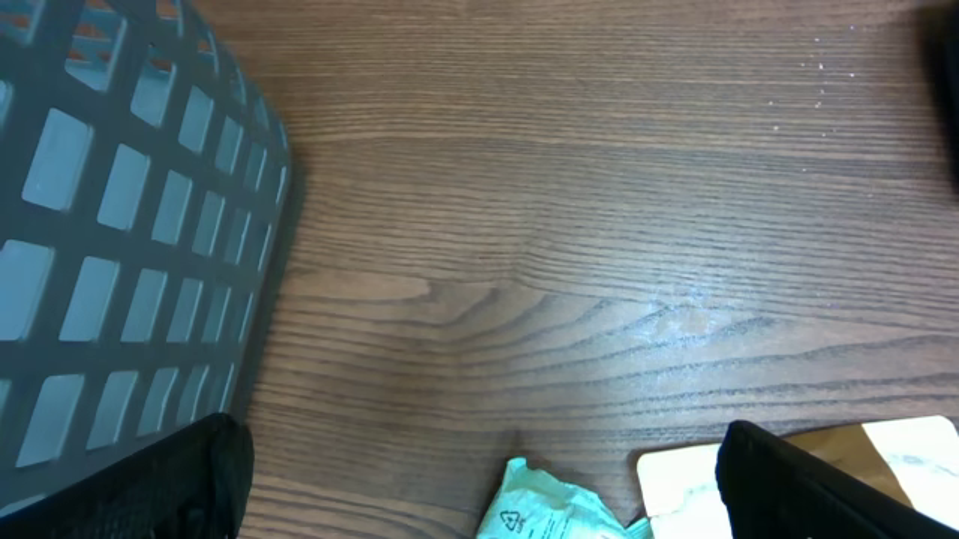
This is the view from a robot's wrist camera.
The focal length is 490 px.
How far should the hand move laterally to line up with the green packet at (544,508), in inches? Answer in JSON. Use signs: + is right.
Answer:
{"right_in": 1.2}
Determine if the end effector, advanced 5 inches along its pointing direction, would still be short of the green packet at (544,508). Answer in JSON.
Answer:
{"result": false}
